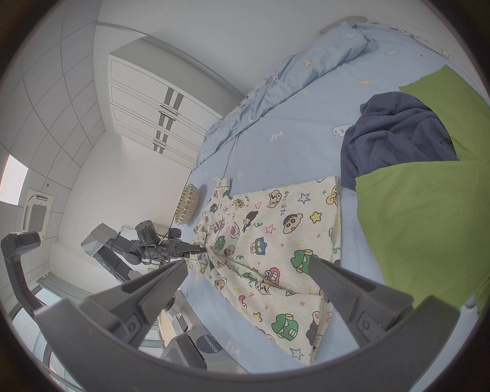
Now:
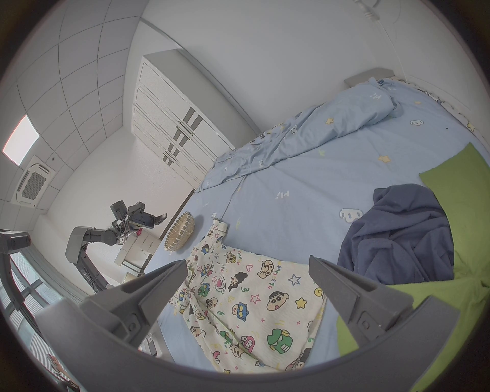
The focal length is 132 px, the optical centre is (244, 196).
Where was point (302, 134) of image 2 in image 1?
[285, 81]
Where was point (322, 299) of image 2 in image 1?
[336, 205]
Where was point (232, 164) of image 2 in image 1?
[223, 130]
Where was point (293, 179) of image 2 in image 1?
[284, 120]
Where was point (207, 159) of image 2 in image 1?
[197, 136]
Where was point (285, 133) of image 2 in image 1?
[268, 85]
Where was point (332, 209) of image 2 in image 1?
[325, 130]
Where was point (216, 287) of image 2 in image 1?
[231, 235]
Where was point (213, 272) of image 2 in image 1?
[225, 224]
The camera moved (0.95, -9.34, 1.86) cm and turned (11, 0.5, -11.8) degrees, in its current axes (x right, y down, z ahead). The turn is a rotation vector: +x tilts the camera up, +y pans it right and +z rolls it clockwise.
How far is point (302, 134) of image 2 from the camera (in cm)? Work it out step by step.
Match in image 1: (285, 81)
Lens distortion: too large to triangulate
Estimated depth ~ 51.3 cm
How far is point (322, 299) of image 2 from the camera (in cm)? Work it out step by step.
Match in image 1: (336, 205)
Lens distortion: too large to triangulate
Estimated depth ~ 16.8 cm
